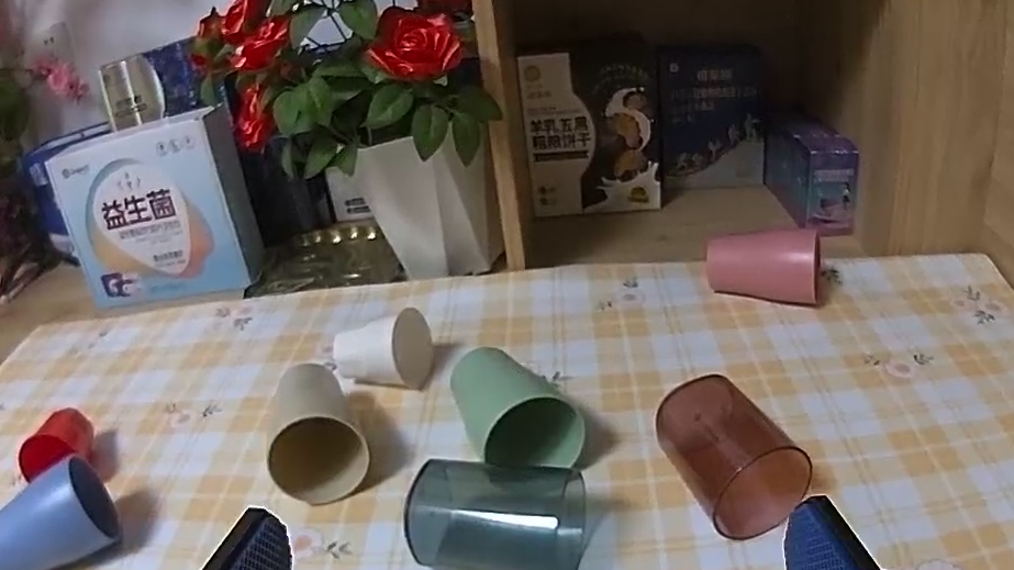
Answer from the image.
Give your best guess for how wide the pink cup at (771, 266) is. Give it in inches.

approximately 2.5 inches

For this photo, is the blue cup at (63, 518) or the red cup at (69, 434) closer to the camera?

the blue cup

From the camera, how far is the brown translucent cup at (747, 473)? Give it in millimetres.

approximately 363 millimetres

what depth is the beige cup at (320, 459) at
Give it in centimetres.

approximately 47.5 centimetres

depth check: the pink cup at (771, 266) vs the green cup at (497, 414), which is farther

the pink cup

